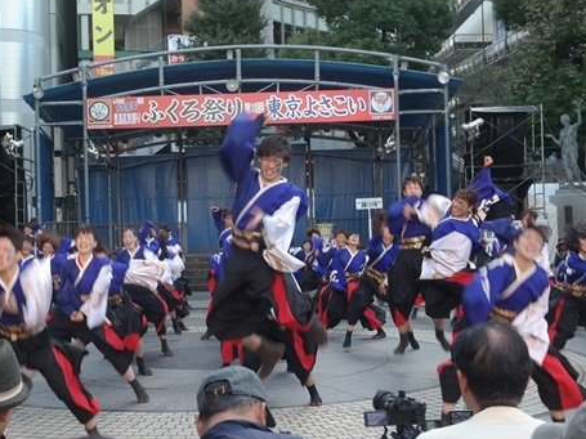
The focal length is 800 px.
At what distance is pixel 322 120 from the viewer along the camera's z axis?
17701 mm

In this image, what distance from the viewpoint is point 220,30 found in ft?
93.1

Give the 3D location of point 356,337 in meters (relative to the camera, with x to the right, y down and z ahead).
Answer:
(0.93, 1.75, 12.00)

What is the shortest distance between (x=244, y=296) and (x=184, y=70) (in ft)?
44.4

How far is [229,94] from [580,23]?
8.30 metres

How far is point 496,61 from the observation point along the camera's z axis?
32.6 metres

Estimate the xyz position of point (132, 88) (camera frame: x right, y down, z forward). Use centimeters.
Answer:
(-396, -323, 1957)

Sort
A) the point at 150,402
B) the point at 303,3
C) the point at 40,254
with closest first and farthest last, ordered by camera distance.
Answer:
the point at 150,402 < the point at 40,254 < the point at 303,3

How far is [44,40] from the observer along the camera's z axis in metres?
30.0

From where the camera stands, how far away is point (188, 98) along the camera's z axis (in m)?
17.7

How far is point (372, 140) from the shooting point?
2267 centimetres

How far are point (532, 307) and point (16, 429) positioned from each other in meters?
4.24

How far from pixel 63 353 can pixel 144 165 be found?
701 inches

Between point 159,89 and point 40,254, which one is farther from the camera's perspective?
point 159,89

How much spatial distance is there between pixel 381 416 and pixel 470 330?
0.69m

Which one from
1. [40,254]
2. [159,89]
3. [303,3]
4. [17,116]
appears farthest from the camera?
[303,3]

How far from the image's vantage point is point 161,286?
11101 mm

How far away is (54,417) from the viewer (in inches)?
280

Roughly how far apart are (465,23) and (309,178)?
27.6m

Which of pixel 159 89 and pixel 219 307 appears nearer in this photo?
pixel 219 307

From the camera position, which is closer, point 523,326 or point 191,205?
point 523,326

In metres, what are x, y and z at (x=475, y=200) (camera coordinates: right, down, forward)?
(1.87, -0.20, 8.42)

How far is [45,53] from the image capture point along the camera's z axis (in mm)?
30160
